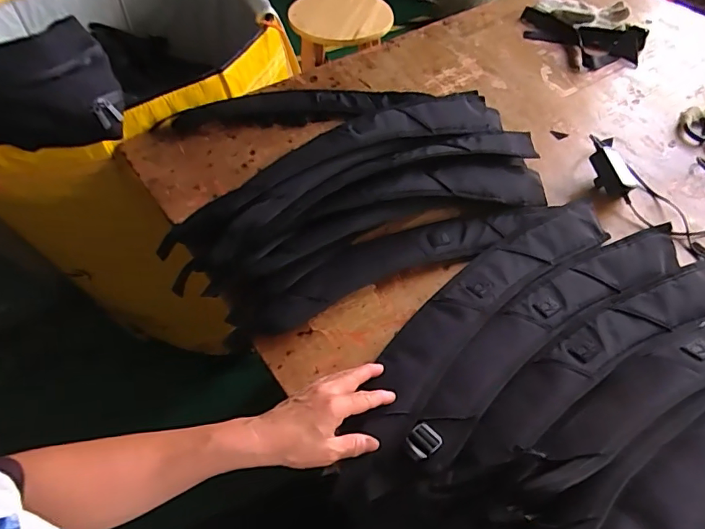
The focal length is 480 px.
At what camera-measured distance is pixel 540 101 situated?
83.8cm

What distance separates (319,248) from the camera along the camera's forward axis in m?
0.607

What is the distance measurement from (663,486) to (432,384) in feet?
0.730

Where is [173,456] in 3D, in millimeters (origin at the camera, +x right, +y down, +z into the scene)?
(-147, 159, 410)

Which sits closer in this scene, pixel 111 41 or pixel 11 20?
pixel 11 20

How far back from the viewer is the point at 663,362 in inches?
18.71

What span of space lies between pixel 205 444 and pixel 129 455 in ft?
0.192

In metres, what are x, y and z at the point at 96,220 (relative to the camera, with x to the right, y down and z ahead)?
(-0.432, -0.074, 0.854)

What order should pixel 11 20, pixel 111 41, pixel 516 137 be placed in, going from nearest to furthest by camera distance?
pixel 516 137 → pixel 11 20 → pixel 111 41

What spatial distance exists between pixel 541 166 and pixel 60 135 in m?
0.730

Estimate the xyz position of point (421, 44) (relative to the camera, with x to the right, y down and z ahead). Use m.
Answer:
(0.144, -0.452, 0.987)

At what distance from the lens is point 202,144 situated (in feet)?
2.620

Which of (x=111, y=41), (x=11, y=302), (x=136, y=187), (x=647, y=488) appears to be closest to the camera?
(x=647, y=488)

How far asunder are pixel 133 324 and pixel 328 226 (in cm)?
78.2

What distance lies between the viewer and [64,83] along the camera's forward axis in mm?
702

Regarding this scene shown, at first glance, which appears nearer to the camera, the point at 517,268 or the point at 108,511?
the point at 108,511

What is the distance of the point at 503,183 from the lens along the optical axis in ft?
2.210

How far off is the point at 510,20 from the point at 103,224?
930 millimetres

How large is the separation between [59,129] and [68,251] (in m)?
0.292

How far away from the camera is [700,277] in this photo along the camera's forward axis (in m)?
0.550

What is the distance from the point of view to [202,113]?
2.729 feet

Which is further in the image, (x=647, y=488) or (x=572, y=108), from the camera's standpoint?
(x=572, y=108)

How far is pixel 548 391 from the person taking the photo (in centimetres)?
48.7
